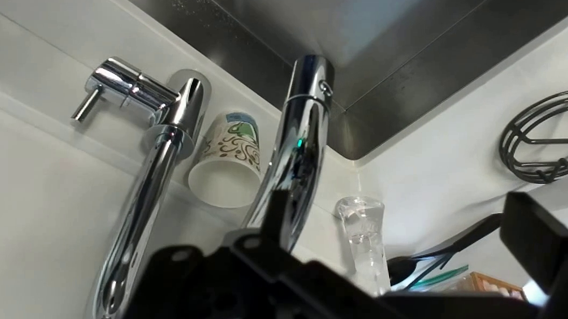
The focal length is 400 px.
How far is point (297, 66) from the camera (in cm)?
25.4
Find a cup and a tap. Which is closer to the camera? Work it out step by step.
Cup: pixel (223, 180), depth ≈ 48.5 cm
Tap: pixel (293, 172), depth ≈ 20.5 cm
Compare the depths: 20.5 < 48.5
Closer to the camera: tap
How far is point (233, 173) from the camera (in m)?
0.48
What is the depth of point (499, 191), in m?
0.71
